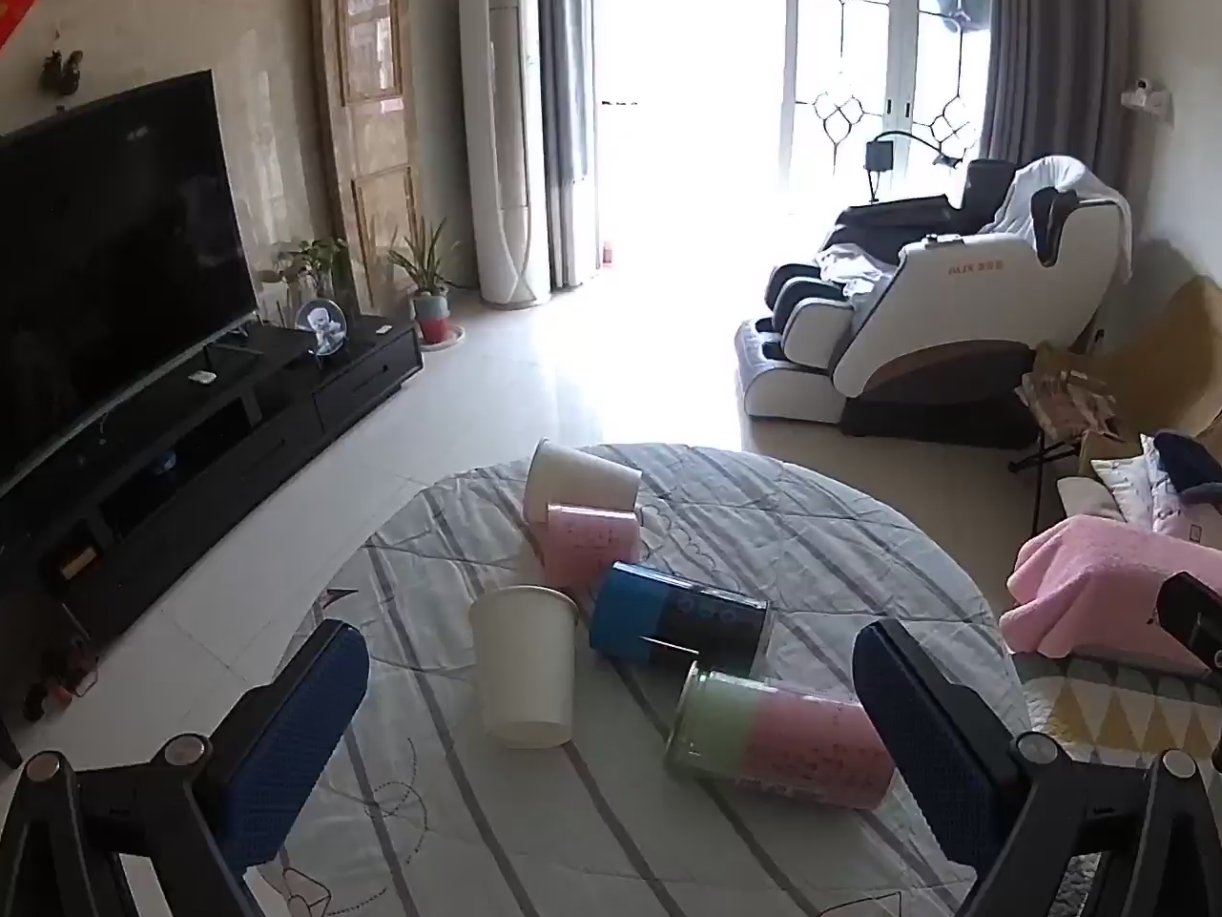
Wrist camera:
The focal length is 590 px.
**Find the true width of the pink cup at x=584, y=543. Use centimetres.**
Maybe 7.0 cm.

